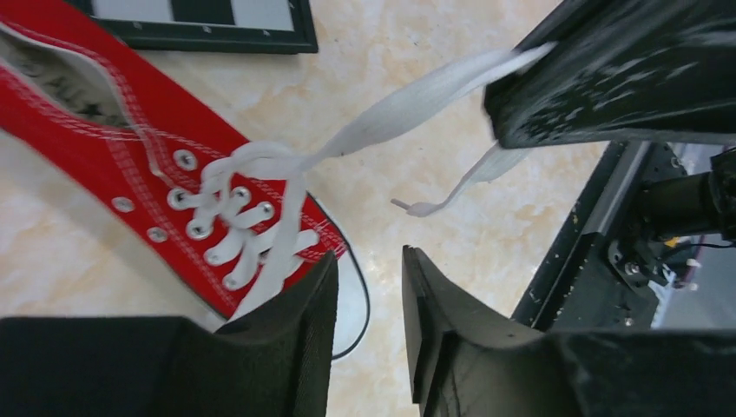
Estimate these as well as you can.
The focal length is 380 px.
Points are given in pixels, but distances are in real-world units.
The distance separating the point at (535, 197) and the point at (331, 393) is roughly 249 millimeters.
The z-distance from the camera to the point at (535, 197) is 355 millimeters.
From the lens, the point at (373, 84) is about 294 millimeters away.
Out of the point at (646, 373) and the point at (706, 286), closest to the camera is the point at (646, 373).
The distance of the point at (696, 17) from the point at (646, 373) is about 66 millimeters.
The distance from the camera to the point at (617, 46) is 69 millimeters.
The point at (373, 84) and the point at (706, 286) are 482 millimeters apart.
